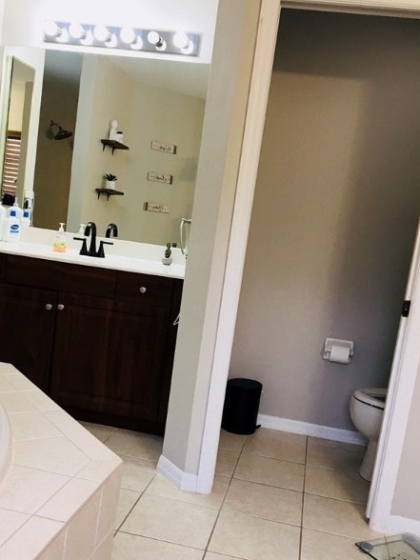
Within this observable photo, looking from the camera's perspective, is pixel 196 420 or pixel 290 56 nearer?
pixel 196 420

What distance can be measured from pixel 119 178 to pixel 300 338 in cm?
140

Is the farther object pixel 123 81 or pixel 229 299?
pixel 123 81

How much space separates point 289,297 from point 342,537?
143 centimetres

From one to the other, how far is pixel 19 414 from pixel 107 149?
6.96 ft

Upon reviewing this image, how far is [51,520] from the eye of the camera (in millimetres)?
1022

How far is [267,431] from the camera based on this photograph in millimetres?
3237

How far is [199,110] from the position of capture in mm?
3168

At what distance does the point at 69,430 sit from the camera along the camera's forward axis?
4.65 feet

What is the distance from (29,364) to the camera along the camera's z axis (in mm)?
2886

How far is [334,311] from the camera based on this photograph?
10.6 feet

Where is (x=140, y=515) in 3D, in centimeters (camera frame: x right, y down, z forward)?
(-27, 92, 211)

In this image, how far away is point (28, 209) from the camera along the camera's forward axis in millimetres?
3390

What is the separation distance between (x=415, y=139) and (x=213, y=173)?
1413 mm

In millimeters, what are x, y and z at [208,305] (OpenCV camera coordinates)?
(-8, 105, 2301)

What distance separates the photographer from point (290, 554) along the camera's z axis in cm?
199

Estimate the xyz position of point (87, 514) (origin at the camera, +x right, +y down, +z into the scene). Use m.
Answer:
(-0.26, 0.49, 1.13)

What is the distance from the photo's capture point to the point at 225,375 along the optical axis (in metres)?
2.32

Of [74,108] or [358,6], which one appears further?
[74,108]

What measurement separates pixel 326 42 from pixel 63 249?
1.86 meters

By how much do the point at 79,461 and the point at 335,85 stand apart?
2572 mm
